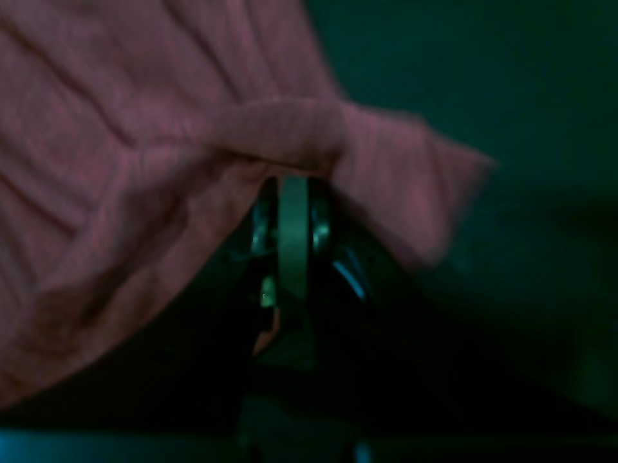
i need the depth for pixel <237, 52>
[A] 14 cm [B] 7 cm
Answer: A
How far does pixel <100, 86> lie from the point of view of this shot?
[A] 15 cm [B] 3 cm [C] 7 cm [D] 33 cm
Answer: A
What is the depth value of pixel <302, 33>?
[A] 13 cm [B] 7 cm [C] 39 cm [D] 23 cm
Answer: A
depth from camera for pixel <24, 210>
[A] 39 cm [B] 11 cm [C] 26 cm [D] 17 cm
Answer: D
